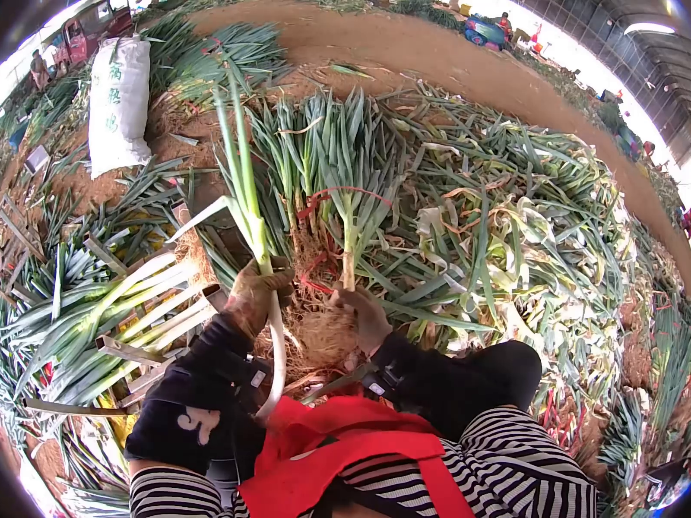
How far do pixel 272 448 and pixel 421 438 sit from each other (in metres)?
0.237

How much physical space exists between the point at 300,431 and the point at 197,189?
991 mm

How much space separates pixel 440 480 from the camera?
173mm

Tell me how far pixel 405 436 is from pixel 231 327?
0.252 m

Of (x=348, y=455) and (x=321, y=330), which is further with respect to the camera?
(x=321, y=330)

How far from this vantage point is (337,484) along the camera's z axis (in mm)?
197

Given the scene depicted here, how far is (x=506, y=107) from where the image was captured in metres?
1.924

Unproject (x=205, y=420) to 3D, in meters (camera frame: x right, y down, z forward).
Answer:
(-0.170, 0.193, 0.242)

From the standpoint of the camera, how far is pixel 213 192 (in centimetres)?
96.2

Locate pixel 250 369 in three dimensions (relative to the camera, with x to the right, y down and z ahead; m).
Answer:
(-0.131, 0.151, 0.324)

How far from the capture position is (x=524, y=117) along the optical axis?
79.94 inches

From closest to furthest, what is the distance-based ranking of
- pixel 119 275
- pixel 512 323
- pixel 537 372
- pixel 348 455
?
1. pixel 348 455
2. pixel 537 372
3. pixel 119 275
4. pixel 512 323

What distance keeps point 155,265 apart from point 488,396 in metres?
0.840

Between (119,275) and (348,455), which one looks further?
(119,275)

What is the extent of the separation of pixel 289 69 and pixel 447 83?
1.346 m

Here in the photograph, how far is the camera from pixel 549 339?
781mm

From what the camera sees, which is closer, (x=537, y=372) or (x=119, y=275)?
(x=537, y=372)

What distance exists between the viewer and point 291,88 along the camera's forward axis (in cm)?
135.7

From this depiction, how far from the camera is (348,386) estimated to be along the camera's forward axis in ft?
2.359

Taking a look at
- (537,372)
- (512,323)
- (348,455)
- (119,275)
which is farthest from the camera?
(512,323)

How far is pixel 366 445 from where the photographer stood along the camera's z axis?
23.9 cm

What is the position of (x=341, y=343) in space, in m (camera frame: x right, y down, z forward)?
(-0.007, 0.144, 0.437)

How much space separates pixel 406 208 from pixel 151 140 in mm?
1440
